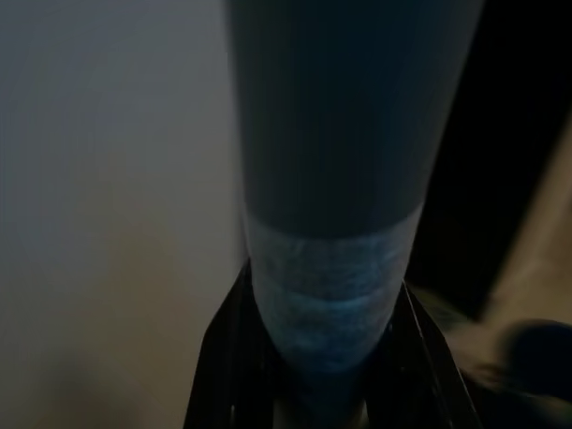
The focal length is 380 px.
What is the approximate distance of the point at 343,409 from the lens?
73mm

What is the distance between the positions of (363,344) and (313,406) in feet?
0.06

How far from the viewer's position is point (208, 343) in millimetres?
67

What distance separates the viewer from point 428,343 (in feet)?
0.21

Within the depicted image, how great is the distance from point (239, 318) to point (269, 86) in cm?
4.0

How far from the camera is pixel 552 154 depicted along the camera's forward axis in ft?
2.80

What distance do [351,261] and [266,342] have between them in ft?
0.08

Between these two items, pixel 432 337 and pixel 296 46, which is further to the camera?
pixel 432 337

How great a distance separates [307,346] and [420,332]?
0.02 meters

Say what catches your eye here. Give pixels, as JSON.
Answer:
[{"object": "pale broom handle", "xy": [336, 170]}]

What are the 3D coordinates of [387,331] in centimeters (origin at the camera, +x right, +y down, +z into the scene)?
(1.8, 2.1, 6.7)

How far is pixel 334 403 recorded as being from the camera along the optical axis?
7.0 cm

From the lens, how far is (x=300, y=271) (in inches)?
2.16

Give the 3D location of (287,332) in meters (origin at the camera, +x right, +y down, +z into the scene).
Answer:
(0.000, 0.019, 0.062)

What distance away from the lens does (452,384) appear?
6.2 centimetres

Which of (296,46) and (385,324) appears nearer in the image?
(296,46)

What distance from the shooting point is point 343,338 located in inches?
2.38
